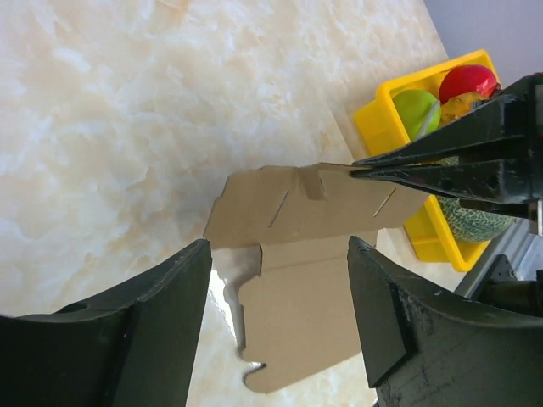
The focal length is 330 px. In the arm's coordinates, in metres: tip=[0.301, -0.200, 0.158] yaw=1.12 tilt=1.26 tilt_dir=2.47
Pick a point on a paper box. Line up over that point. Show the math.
Paper box: pixel (300, 214)
Going straight down, the gripper lands at: (179, 275)
Gap right in the image ~ 0.077 m
Gap up in the image ~ 0.048 m
Image right, in the arm's axes = (cos(yaw), sin(yaw)) = (cos(1.12), sin(1.12)) = (0.436, 0.900)
Image up, in the arm's axes = (-sin(yaw), cos(yaw)) = (-0.900, 0.436)
Move = gap right * image right + gap up * image up = 0.077 * (0.436, 0.900) + 0.048 * (-0.900, 0.436) = (-0.010, 0.090) m
Goal = tip + move = (0.301, -0.200) + (-0.010, 0.090) = (0.291, -0.110) m
Distance to move = sqrt((-0.010)**2 + 0.090**2) = 0.091 m
Lined up before moving (within 0.02 m)? 0.091 >= 0.02, so no
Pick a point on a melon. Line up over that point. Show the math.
Melon: pixel (472, 226)
Going straight down, the gripper lands at: (179, 275)
Gap right in the image ~ 0.308 m
Gap up in the image ~ 0.067 m
Image right, in the arm's axes = (cos(yaw), sin(yaw)) = (cos(1.12), sin(1.12)) = (0.436, 0.900)
Image up, in the arm's axes = (-sin(yaw), cos(yaw)) = (-0.900, 0.436)
Move = gap right * image right + gap up * image up = 0.308 * (0.436, 0.900) + 0.067 * (-0.900, 0.436) = (0.074, 0.306) m
Goal = tip + move = (0.301, -0.200) + (0.074, 0.306) = (0.375, 0.106) m
Distance to move = sqrt(0.074**2 + 0.306**2) = 0.315 m
Lined up before moving (within 0.02 m)? 0.315 >= 0.02, so no
